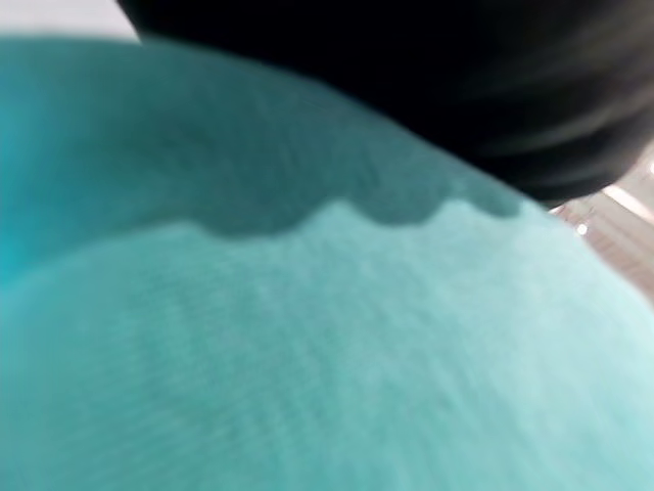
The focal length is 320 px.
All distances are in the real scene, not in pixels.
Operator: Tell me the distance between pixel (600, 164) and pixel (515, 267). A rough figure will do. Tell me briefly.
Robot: Straight-line distance, pixel (600, 164) to pixel (515, 267): 39 mm.
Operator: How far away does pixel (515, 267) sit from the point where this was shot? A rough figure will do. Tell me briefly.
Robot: The distance from the camera to pixel (515, 267) is 88 mm.
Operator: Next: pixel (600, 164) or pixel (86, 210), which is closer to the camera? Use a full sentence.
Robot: In the comparison between pixel (600, 164) and pixel (86, 210), the closer to the camera is pixel (86, 210).
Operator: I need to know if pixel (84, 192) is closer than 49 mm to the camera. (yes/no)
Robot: no
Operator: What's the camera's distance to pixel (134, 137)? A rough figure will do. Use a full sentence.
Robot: Relative to the camera, pixel (134, 137) sits at a depth of 70 mm.
